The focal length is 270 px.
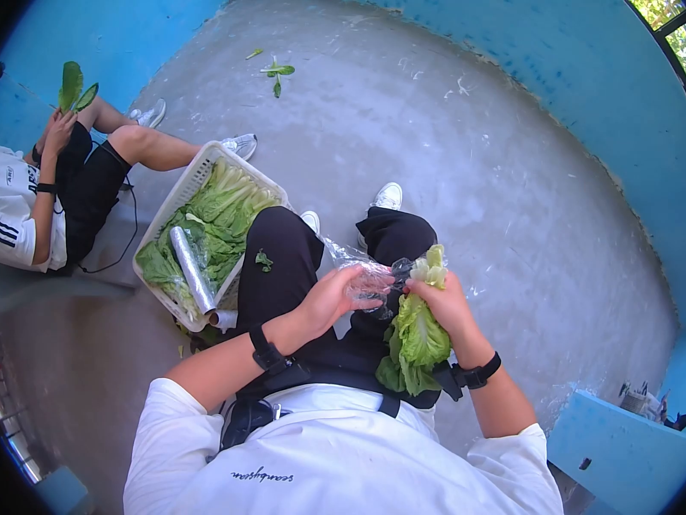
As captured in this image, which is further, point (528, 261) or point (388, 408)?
point (528, 261)

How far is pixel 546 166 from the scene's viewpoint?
1.124m

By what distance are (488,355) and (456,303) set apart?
0.320 feet

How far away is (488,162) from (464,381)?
1118 mm

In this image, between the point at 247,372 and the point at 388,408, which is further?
the point at 388,408

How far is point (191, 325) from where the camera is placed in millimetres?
706

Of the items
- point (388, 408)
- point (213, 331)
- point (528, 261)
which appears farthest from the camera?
point (528, 261)

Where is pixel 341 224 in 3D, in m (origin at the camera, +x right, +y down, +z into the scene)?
(-0.005, -0.129, 1.051)

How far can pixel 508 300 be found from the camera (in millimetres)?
1056

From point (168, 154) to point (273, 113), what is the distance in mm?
556

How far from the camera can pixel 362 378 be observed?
43.3cm

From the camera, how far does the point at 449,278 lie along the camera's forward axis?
1.277ft

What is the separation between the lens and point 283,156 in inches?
40.91

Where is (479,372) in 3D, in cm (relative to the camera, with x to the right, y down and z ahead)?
(20.0, 17.6, 33.1)

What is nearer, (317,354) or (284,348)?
(284,348)

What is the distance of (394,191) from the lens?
38.91 inches

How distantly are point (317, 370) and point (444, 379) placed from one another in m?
0.218

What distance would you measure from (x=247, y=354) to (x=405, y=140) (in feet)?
3.420

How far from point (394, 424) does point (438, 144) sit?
1.113 m

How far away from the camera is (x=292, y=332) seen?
0.349 m

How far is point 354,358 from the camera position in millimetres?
464

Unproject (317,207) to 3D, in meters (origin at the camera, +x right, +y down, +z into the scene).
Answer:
(-0.104, -0.202, 1.053)

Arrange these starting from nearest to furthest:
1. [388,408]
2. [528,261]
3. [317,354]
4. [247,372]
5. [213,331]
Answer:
1. [247,372]
2. [388,408]
3. [317,354]
4. [213,331]
5. [528,261]
